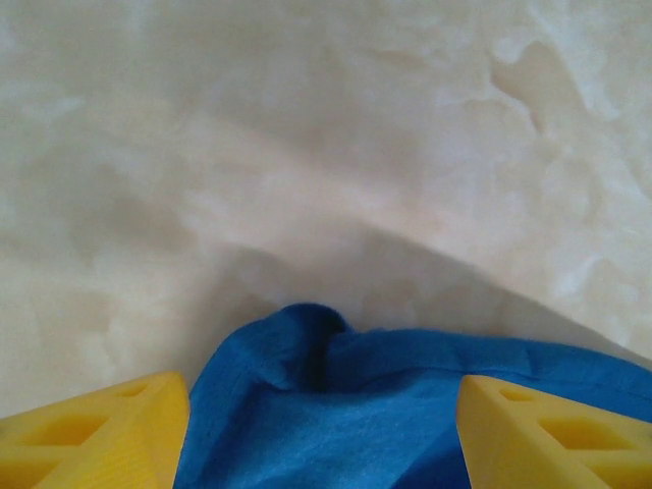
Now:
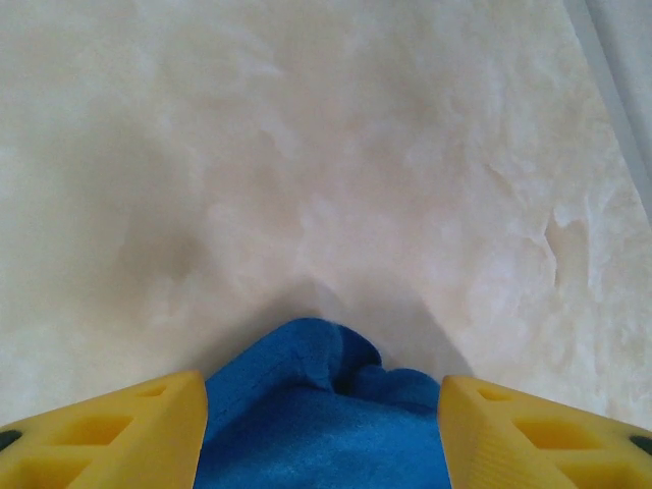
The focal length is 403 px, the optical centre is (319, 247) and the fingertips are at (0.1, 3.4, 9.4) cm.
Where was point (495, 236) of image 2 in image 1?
[424, 122]
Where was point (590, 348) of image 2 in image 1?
[626, 178]
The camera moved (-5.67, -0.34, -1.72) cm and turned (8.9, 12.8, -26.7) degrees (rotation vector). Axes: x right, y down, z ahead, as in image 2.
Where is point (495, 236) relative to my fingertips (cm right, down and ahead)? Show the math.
Match in image 1: (424, 122)
Lens distortion: small
Corrected for the turn = (424, 122) rotated by (-8.9, -12.8, 26.7) degrees = (361, 226)
Shift in x = 361 - 495 = -134 px
Pixels from centre = 361 - 319 = 42 px
Depth = (focal length × move right - pixels from centre × move ahead) / shift = (403 × (-5.67) - 42 × (-1.72)) / (-134) = (-2285.01 - (-72.24)) / (-134) = -2212.77 / (-134) = 16.5 cm
Right of the camera = (x - centre x) × depth / focal length = (495 - 319) × 16.5 / 403 = 7.2 cm
Down from the camera = (y - centre y) × depth / focal length = (236 - 247) × 16.5 / 403 = -0.5 cm
From the fingertips = (right, down, depth) - fingertips = (7.2, -0.5, 16.5) - (0.1, 3.4, 9.4) = (7.1, -3.9, 7.1) cm
Is that point where the fingertips would close? no
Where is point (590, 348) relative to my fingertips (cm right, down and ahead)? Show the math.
Match in image 1: (626, 178)
Lens distortion: small
Corrected for the turn = (626, 178) rotated by (-8.9, -12.8, 26.7) degrees = (492, 353)
Shift in x = 492 - 590 = -98 px
Pixels from centre = 492 - 319 = 173 px
Depth = (focal length × move right - pixels from centre × move ahead) / shift = (403 × (-5.67) - 173 × (-1.72)) / (-98) = (-2285.01 - (-297.56)) / (-98) = -1987.45 / (-98) = 20.3 cm
Right of the camera ≈ 13.9 cm
Down from the camera ≈ 5.2 cm
From the fingertips = (right, down, depth) - fingertips = (13.9, 5.2, 20.3) - (0.1, 3.4, 9.4) = (13.8, 1.8, 10.9) cm
Is that point where the fingertips would close? no
